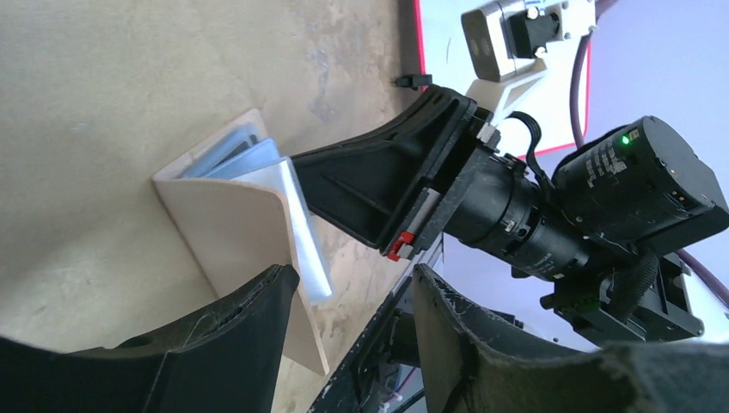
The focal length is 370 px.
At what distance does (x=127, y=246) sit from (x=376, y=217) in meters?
0.128

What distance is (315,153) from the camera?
219 mm

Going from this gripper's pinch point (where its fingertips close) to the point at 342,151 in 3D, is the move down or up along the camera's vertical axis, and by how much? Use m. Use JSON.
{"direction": "up", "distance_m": 0.059}

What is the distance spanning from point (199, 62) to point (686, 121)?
0.621 m

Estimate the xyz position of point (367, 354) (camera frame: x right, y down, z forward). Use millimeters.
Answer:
(-3, 157, 403)

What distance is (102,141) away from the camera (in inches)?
5.86

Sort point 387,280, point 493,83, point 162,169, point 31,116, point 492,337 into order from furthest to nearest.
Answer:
point 387,280
point 493,83
point 162,169
point 31,116
point 492,337

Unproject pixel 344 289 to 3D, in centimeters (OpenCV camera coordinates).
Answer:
(-2.5, 7.8, 36.4)

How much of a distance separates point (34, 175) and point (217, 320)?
10.1 cm

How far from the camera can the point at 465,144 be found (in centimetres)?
20.6

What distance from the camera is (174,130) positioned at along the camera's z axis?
179mm

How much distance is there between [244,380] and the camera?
90 millimetres

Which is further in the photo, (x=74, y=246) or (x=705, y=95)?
(x=705, y=95)

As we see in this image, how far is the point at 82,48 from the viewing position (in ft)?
0.458

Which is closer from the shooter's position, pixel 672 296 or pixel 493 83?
pixel 493 83

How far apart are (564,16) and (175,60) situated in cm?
19.3

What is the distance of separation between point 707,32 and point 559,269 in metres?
0.475

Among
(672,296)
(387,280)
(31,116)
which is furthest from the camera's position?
(387,280)

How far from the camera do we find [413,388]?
45.6cm

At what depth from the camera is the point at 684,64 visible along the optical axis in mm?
493

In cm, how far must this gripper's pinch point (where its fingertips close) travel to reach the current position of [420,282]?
3.5

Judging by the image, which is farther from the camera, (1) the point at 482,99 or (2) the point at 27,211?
(1) the point at 482,99

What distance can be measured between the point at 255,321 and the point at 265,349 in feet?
0.048

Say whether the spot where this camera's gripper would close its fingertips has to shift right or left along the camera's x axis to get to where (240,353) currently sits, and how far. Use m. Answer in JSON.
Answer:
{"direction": "left", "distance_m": 0.023}

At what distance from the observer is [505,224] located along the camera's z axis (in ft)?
0.723

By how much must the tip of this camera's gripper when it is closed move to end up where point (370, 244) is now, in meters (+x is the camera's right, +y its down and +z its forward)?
(0.008, -0.004, 0.074)

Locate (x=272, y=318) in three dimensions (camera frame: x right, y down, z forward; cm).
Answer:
(-3.0, 3.4, 11.5)
